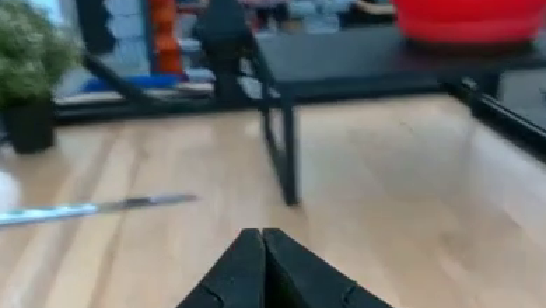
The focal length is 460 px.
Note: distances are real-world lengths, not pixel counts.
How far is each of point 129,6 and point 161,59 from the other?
1.196 ft

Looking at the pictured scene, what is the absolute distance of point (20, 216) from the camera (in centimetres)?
45.9

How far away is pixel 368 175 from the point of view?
0.540m

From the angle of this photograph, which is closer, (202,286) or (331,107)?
(202,286)

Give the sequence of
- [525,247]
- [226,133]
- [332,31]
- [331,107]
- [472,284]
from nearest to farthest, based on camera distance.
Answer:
[472,284]
[525,247]
[332,31]
[226,133]
[331,107]

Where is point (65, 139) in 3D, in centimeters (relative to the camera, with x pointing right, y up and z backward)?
(-32.6, 2.3, -67.2)

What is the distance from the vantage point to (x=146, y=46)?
8.911 ft

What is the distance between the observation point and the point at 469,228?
0.441 m

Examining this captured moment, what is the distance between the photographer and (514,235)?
429 mm

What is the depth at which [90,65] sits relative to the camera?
675 millimetres

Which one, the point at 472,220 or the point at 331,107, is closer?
the point at 472,220

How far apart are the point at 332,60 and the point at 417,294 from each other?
24.2 centimetres

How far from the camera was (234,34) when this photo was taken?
69.5 cm

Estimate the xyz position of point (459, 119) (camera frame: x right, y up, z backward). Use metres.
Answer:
(0.266, 0.049, -0.692)

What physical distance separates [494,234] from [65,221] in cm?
42.0

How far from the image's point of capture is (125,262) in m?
0.395

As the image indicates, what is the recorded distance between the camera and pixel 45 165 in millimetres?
584

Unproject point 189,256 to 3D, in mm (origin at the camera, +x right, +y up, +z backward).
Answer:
(-77, -94, -404)

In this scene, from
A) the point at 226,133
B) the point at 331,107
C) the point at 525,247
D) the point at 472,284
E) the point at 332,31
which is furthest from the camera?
the point at 331,107

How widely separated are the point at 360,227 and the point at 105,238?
24.9cm

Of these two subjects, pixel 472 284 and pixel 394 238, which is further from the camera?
pixel 394 238

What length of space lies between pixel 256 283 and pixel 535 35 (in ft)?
1.684

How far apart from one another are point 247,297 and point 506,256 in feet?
1.290
